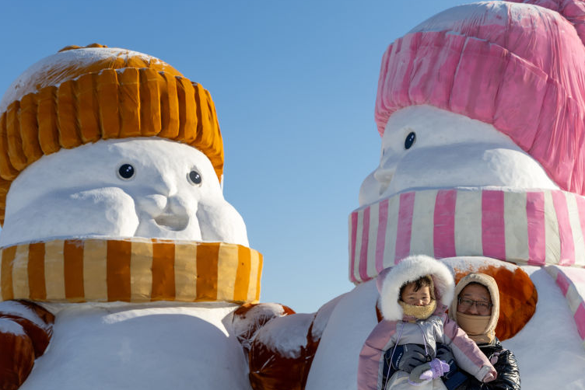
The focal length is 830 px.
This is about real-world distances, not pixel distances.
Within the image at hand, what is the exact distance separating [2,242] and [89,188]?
3.04ft

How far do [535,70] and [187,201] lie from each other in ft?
8.82

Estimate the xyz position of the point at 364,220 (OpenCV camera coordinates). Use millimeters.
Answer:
(480, 169, 5500)

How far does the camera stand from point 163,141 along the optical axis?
648cm

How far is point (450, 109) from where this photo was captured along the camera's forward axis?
5.32 m

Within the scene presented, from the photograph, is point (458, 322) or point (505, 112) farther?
point (505, 112)

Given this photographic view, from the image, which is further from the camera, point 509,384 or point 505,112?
point 505,112

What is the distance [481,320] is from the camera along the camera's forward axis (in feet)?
11.4

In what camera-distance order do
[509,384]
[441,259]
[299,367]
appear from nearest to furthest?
[509,384] → [441,259] → [299,367]

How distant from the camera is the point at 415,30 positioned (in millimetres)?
5802

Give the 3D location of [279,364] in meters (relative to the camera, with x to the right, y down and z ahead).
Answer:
(-0.09, 1.22, 5.94)

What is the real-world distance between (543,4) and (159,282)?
11.1 ft

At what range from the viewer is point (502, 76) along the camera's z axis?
5219 mm

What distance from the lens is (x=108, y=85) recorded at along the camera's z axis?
20.7ft

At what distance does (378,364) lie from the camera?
350 cm

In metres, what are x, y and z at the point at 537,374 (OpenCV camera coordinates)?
(1.33, 0.97, 4.44)

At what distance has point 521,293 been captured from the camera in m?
4.59

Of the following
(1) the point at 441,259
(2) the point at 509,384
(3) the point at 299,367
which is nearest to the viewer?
(2) the point at 509,384

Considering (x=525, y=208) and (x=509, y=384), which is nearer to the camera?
(x=509, y=384)

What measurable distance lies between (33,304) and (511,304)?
11.1 ft

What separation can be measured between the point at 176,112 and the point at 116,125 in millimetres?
498

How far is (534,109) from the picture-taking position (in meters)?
5.17

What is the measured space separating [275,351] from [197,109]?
2.07 meters
